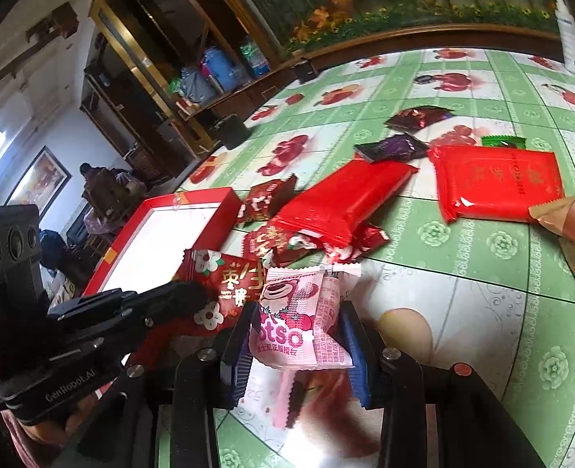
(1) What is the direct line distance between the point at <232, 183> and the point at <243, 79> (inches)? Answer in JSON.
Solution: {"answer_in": 57}
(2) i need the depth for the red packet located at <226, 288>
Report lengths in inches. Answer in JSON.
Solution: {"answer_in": 6}
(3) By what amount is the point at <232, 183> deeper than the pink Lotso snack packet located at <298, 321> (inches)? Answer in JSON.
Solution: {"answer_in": 10}
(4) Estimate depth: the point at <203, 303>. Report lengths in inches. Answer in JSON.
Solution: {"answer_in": 5}
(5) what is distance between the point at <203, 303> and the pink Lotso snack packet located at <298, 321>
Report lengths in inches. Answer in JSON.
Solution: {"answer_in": 3}
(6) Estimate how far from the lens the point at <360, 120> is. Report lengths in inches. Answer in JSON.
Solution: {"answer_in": 11}
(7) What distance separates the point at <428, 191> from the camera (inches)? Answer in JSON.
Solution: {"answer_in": 7}
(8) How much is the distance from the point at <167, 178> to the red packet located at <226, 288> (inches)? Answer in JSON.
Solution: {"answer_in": 165}
